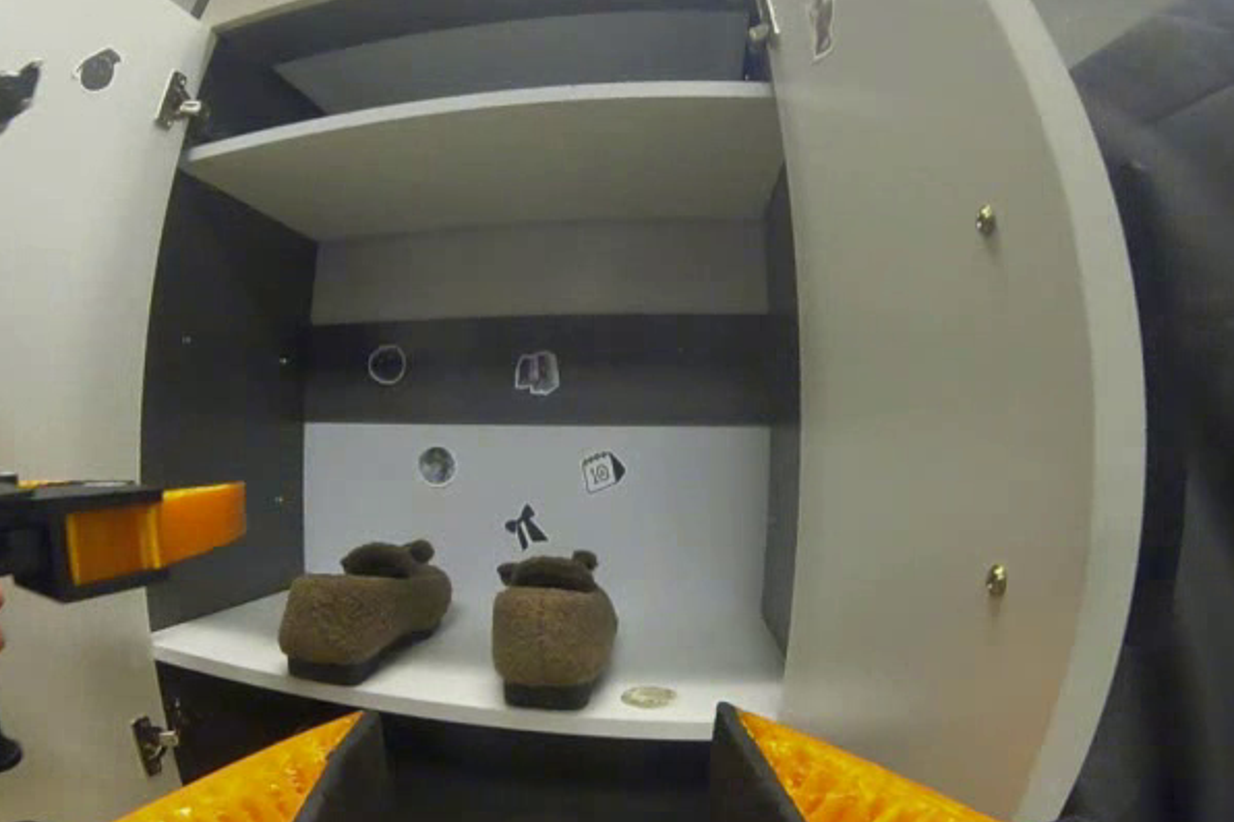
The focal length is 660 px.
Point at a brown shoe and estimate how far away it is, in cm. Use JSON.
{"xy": [549, 613], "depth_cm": 40.3}
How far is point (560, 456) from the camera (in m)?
0.65
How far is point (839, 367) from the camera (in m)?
0.28
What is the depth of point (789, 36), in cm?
31.0
